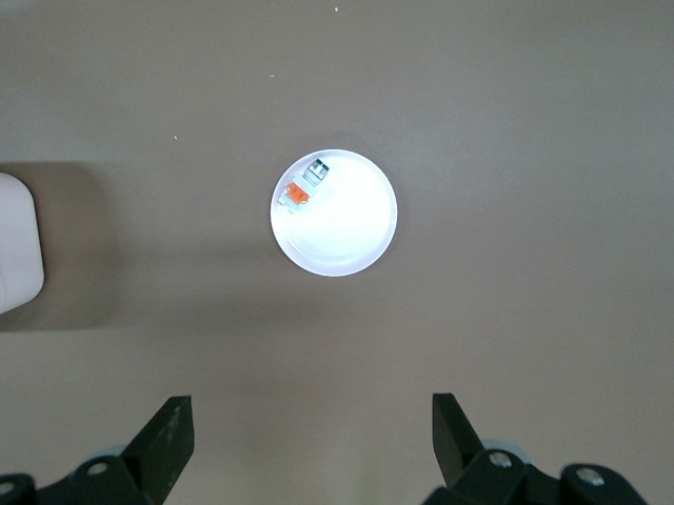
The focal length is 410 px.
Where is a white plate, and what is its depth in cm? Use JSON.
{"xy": [340, 234], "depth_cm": 60.9}
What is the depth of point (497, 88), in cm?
58.1
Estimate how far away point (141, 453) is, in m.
0.113
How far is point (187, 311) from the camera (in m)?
0.630
